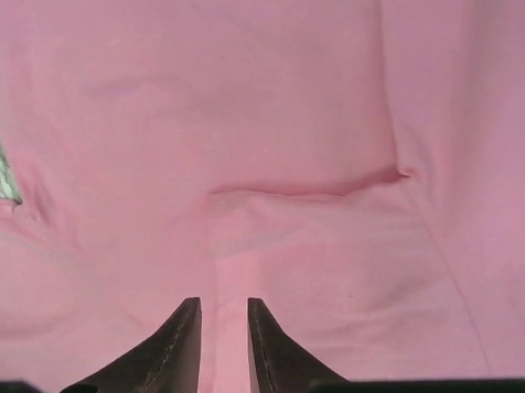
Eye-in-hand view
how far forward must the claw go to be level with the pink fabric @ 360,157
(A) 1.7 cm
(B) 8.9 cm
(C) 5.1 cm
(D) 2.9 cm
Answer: B
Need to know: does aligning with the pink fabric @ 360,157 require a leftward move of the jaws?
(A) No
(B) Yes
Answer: A
